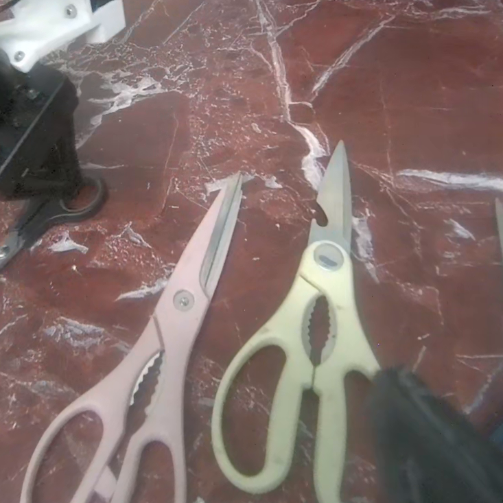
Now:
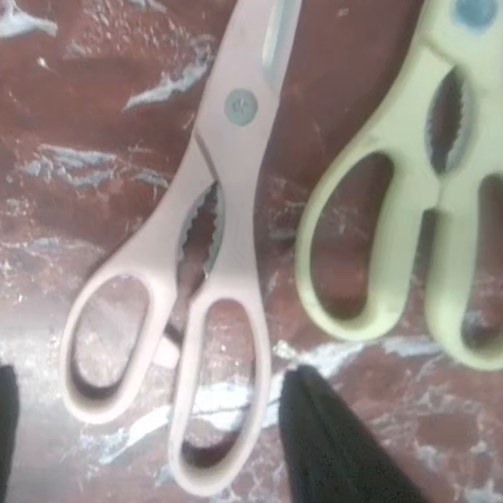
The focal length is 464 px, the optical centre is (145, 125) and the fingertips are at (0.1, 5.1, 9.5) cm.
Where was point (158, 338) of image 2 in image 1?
[102, 466]
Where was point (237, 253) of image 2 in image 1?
[169, 401]
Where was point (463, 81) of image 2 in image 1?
[328, 302]
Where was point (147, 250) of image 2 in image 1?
[106, 392]
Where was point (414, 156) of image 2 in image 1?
[294, 345]
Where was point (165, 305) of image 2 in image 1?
[112, 438]
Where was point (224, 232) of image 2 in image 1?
[162, 383]
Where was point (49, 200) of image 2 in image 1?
[54, 354]
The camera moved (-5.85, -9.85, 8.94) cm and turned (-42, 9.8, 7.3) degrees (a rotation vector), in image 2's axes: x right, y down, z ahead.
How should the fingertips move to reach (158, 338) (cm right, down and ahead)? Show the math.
Same point in image 1: (102, 466)
Lens distortion: small
With the camera's turn undone = (102, 466) rotated by (42, -9.8, -7.3) degrees = (50, 88)
Parallax in y = 88 - 338 = -250 px
Pixels from centre = 88 - 125 = -37 px
Depth = (focal length · move down - pixels from centre · move ahead) / parallax = (464 · (-9.85) - (-37) · 8.94) / (-250) = (-4570.4 - (-330.78)) / (-250) = -4239.62 / (-250) = 17.0 cm
Right of the camera ≈ 0.5 cm
Down from the camera ≈ 7.3 cm
Offset = (right, down, depth) - fingertips = (0.5, 7.3, 17.0) - (0.1, 5.1, 9.5) = (0.4, 2.2, 7.5) cm
If I closed now, would that point be between the fingertips? no
